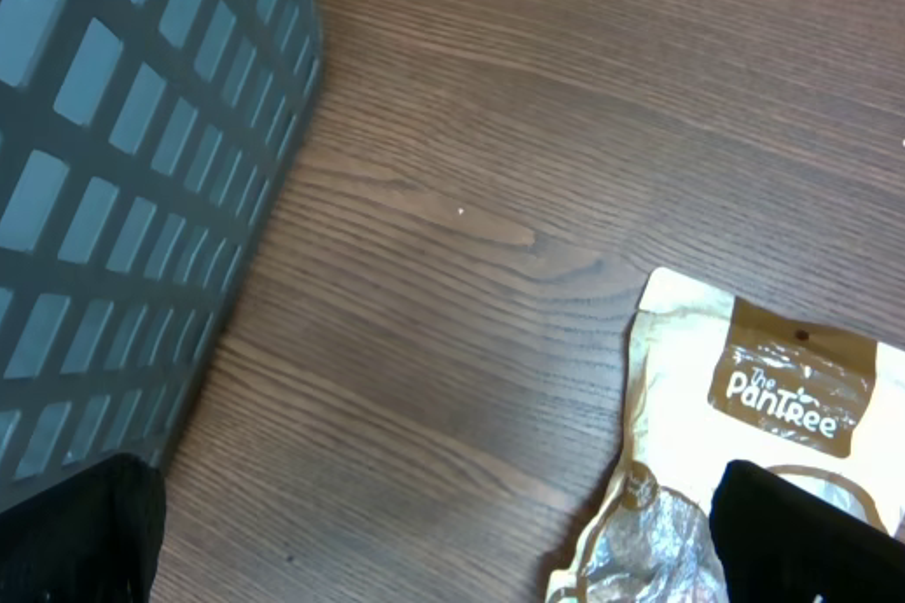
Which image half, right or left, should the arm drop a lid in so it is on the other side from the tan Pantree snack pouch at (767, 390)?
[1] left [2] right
[1] left
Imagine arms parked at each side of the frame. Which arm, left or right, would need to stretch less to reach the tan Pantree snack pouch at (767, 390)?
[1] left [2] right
[2] right
